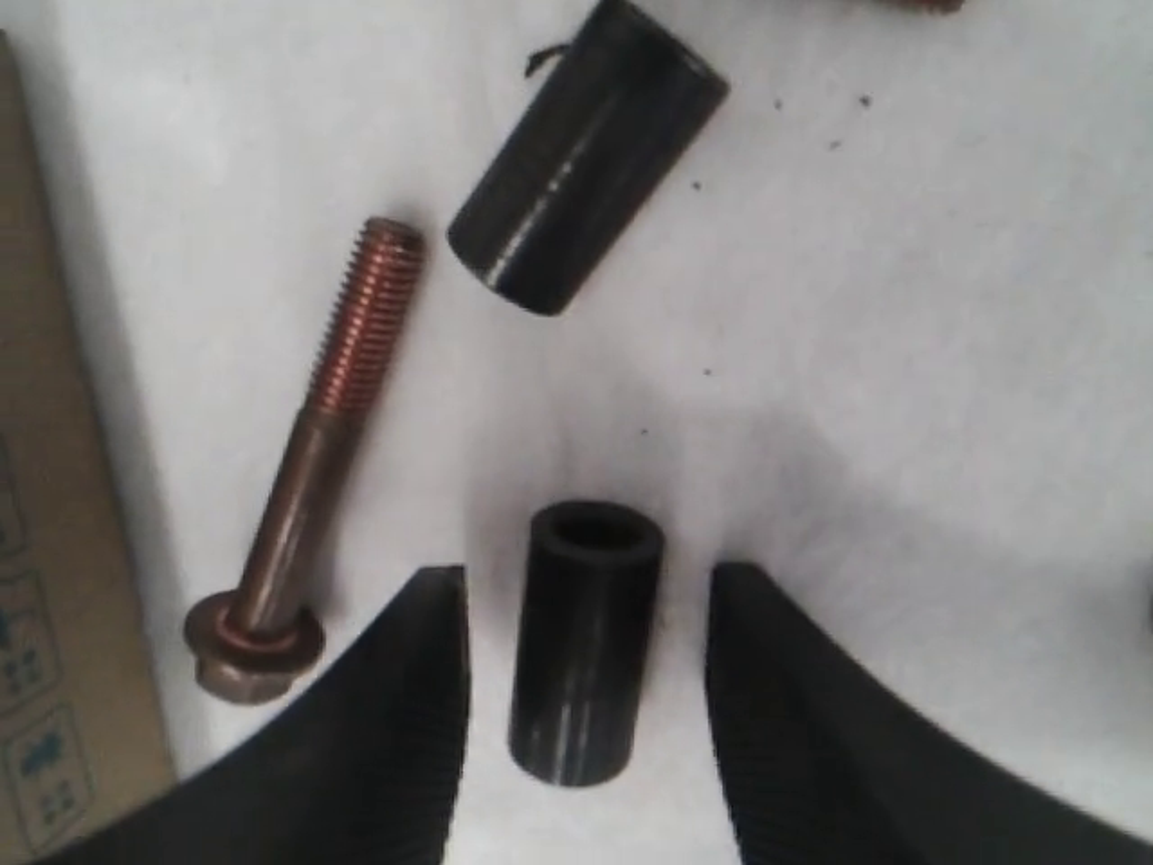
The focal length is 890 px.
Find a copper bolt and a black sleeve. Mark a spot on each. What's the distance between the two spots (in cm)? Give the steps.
Copper bolt: at (317, 478), depth ≈ 12.2 cm
Black sleeve: at (588, 642), depth ≈ 11.0 cm
Offset in the image plane ≈ 4.2 cm
Depth offset = 12.2 - 11.0 = 1.2 cm
Straight-line distance = sqrt(offset in the image plane^2 + depth offset^2) = sqrt(4.2^2 + 1.2^2) = 4.4 cm
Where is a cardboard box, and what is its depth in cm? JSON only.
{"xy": [53, 541], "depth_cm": 13.3}
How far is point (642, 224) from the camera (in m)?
0.114
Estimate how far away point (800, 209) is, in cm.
10.8
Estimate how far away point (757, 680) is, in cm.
9.3
